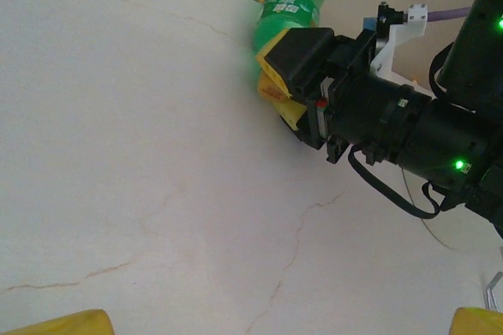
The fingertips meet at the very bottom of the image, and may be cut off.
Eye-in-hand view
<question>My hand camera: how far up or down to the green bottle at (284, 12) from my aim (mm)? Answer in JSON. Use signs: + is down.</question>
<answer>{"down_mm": -95}</answer>
